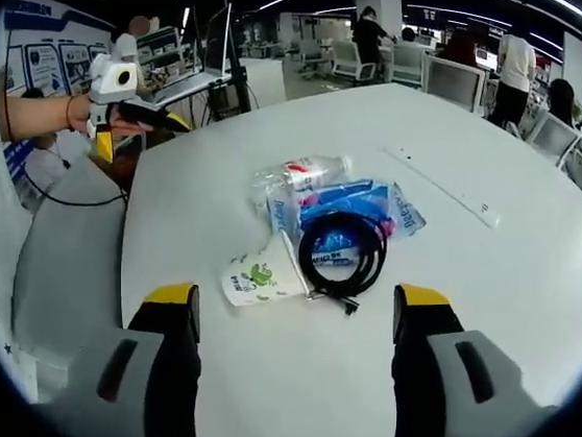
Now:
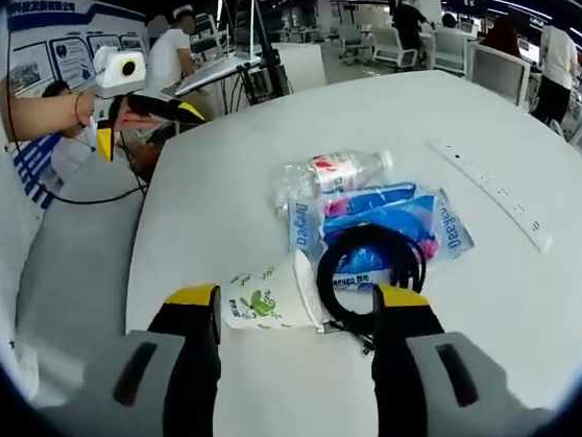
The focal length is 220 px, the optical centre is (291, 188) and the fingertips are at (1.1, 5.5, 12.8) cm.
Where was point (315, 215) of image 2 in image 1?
[291, 208]
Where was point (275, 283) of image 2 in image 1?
[270, 257]
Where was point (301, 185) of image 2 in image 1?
[277, 185]
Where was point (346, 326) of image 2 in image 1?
[330, 292]
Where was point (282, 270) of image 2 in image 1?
[274, 246]
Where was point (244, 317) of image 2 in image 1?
[245, 290]
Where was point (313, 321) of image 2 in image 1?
[305, 288]
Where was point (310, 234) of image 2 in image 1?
[288, 224]
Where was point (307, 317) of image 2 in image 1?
[300, 284]
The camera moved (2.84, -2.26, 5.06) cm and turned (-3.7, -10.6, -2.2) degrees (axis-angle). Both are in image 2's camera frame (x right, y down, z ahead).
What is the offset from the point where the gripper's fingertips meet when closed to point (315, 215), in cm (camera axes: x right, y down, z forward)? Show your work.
Same point in image 1: (291, 208)
Lens distortion: small
With the camera's turn undone = (291, 208) rotated by (3.7, 10.6, 2.2) degrees = (332, 195)
Shift in y = 195 - 215 = -20 px
Pixels from centre = 195 - 188 = 7 px
Depth = (focal length × move down - pixels from centre × move ahead) / shift = (220 × (-2.26) - 7 × 5.06) / (-20) = (-497.2 - 35.42) / (-20) = -532.62 / (-20) = 26.6 cm
Right of the camera = (x - centre x) × depth / focal length = (315 - 291) × 26.6 / 220 = 2.9 cm
Down from the camera = (y - centre y) × depth / focal length = (215 - 188) × 26.6 / 220 = 3.3 cm
From the fingertips = (right, down, depth) - fingertips = (2.9, 3.3, 26.6) - (1.1, 5.5, 12.8) = (1.8, -2.2, 13.8) cm
Would the fingertips close on that exact spot? no
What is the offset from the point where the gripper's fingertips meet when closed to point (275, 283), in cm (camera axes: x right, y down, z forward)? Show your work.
Same point in image 1: (270, 257)
Lens distortion: too large to triangulate
Estimated depth ≈ 16.0 cm
Right of the camera ≈ -1.3 cm
Down from the camera ≈ 7.4 cm
From the fingertips = (right, down, depth) - fingertips = (-1.3, 7.4, 16.0) - (1.1, 5.5, 12.8) = (-2.4, 1.9, 3.2) cm
Would the fingertips close on that exact spot? no
